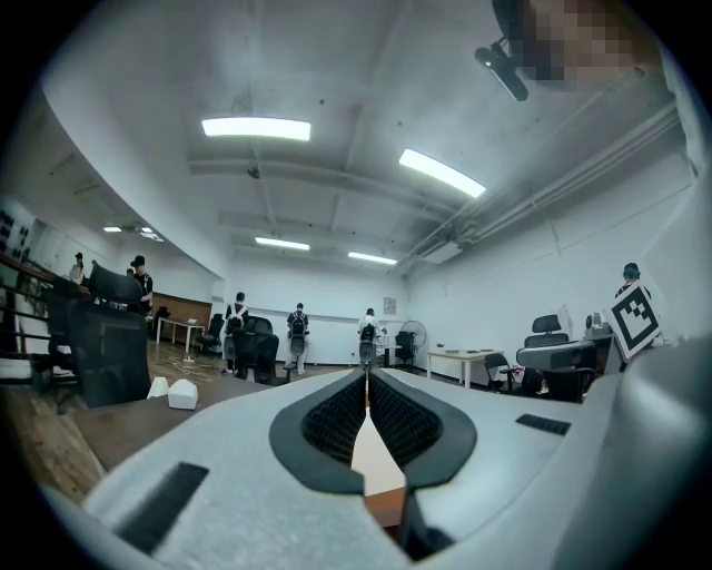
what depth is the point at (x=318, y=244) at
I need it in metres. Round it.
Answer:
4.39
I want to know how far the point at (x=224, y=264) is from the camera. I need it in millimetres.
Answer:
3852
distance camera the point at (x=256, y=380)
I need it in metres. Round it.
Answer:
1.37
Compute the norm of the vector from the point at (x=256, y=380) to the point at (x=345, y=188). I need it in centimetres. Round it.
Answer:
291
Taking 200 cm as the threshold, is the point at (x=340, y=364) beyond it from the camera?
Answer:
yes
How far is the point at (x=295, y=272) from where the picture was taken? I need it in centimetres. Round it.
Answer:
474
